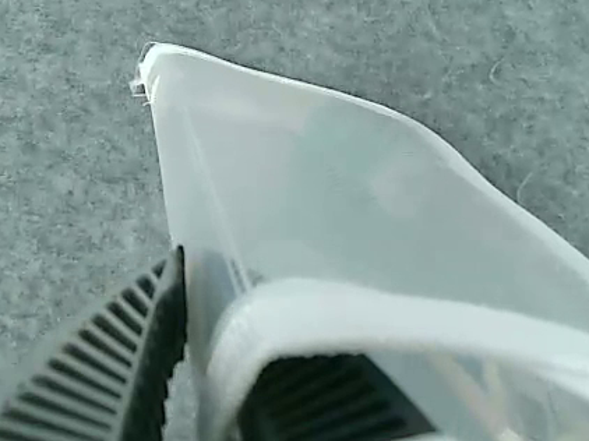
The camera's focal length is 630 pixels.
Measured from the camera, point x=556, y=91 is 12 in away.
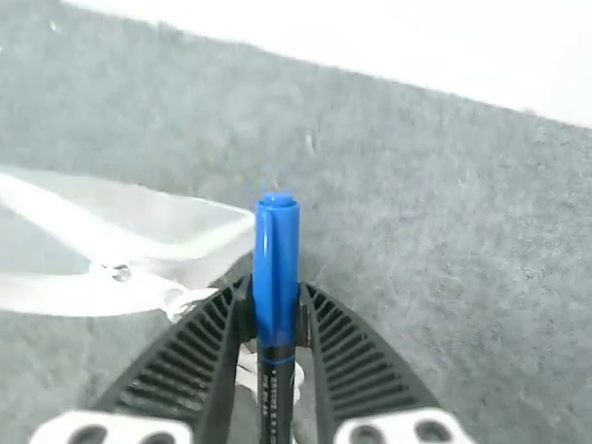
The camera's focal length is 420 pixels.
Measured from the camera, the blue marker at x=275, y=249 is 5 in away.
